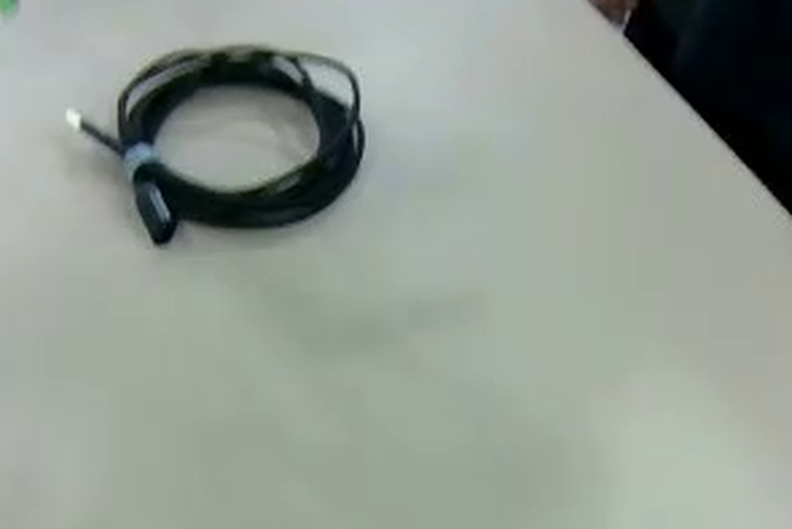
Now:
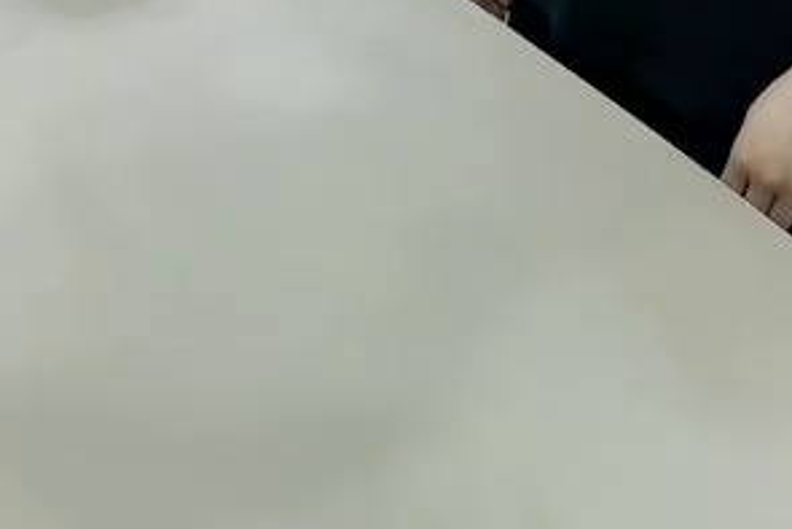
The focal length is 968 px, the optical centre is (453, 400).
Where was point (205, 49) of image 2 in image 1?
[315, 30]
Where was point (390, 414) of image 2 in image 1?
[479, 510]
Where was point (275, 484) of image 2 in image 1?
out of view
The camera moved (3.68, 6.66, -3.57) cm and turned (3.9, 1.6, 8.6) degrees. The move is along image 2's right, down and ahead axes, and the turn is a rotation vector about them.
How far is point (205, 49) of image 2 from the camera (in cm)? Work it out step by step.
In image 1: (315, 30)
Lens distortion: too large to triangulate
Estimated depth ≈ 63.7 cm
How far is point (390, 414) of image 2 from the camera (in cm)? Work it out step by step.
In image 1: (479, 510)
Lens distortion: small
Corrected for the turn = (479, 510) rotated by (-3.9, -1.6, -8.6) degrees = (473, 574)
Parallax in y = 574 − 414 = 160 px
Pixels from centre = 574 − 400 = 174 px
Depth = (focal length × move down − pixels from centre × move ahead) / parallax = (968 × 6.66 − 174 × (-3.57)) / 160 = (6446.88 − (-621.18)) / 160 = 7068.06 / 160 = 44.2 cm
